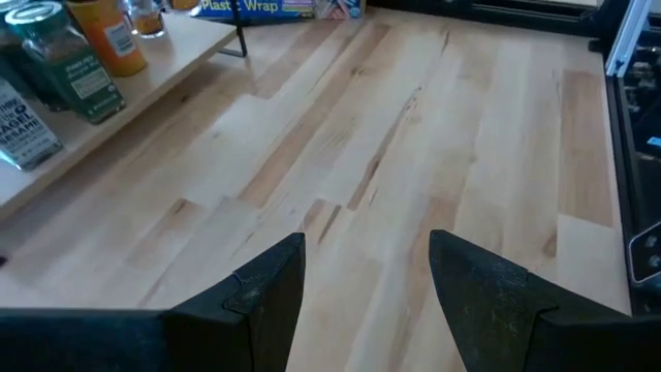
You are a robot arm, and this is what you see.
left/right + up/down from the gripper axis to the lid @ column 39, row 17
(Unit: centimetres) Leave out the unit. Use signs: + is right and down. -26.4, -9.7
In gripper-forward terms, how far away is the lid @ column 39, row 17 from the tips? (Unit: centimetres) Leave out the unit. 22.1
